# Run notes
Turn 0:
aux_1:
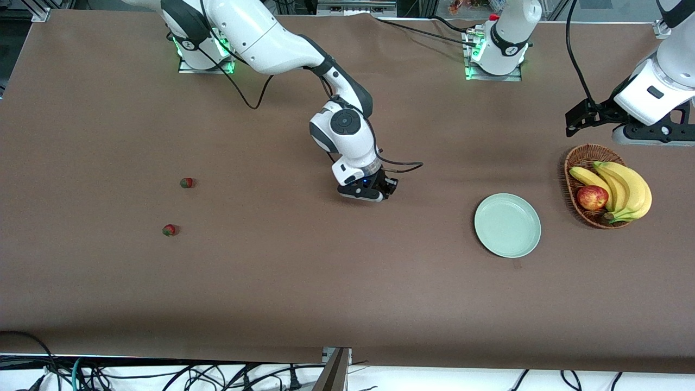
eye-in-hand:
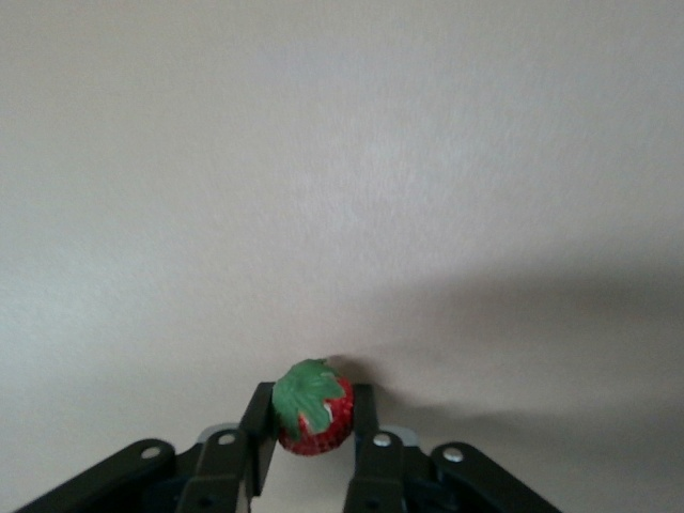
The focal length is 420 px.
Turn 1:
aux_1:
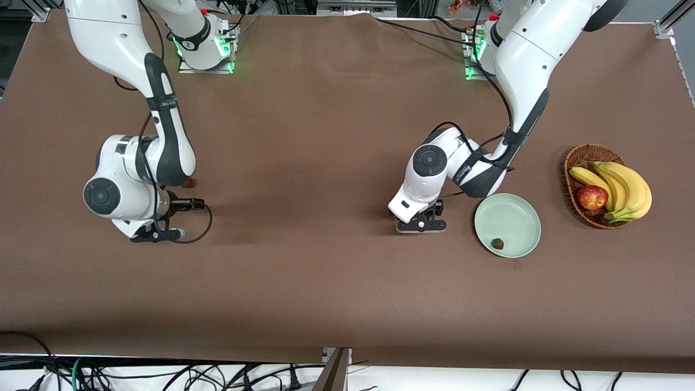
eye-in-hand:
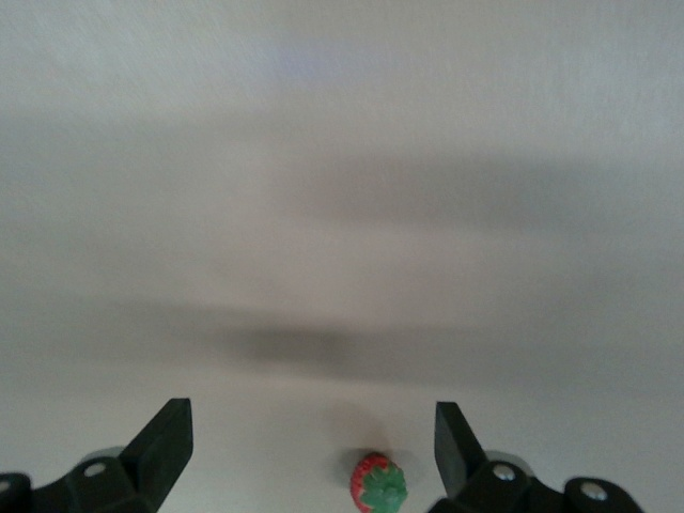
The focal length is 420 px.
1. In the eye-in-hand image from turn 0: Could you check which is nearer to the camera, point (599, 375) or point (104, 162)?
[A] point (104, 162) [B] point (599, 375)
B
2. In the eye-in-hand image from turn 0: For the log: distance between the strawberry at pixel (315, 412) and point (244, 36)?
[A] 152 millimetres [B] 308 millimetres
A
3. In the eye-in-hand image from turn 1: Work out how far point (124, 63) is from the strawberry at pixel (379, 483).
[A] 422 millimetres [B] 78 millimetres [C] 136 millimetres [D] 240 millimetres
D
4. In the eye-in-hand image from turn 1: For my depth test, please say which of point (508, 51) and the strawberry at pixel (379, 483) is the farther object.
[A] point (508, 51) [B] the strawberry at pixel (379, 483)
B
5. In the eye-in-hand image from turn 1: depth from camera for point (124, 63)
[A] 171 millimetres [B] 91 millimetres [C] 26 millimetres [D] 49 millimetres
A
